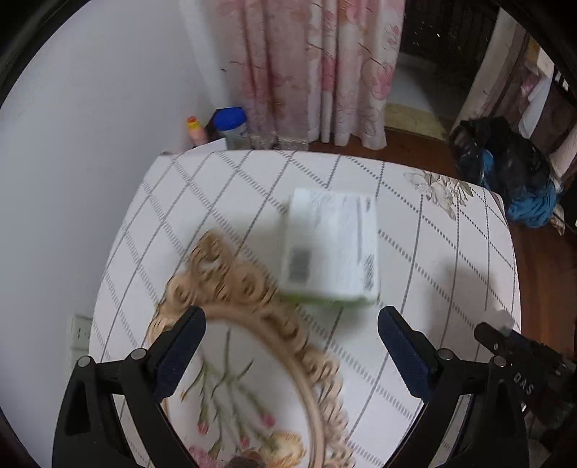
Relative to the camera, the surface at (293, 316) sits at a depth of 18.4 cm.
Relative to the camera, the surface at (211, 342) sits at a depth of 17.7 cm.
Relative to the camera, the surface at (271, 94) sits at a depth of 62.4 cm.
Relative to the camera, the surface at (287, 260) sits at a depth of 14.5 cm.
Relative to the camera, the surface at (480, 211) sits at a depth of 21.4 cm.
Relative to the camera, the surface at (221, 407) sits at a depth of 15.2 cm.
